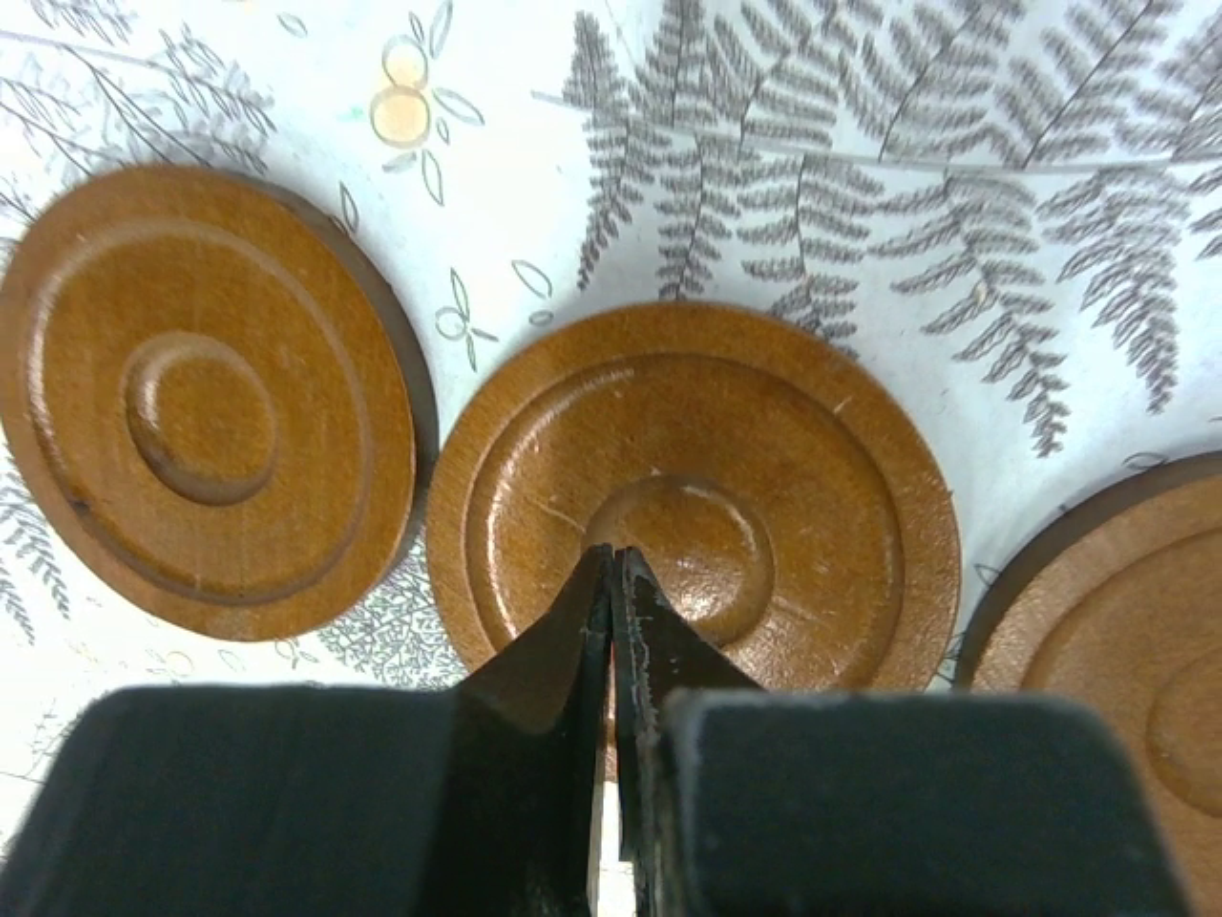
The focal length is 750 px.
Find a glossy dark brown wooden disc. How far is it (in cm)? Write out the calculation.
Position in the image: (205, 405)
Opposite edges: (208, 172), (208, 633)
Size in pixels = 633 - 172 = 461 px
Physical size ≈ 10.7 cm
Distance = focal length × physical size / size in pixels = 750 × 10.7 / 461 = 17.4 cm
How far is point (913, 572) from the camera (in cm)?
14.2
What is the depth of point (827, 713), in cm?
3.4
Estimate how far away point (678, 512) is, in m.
0.153
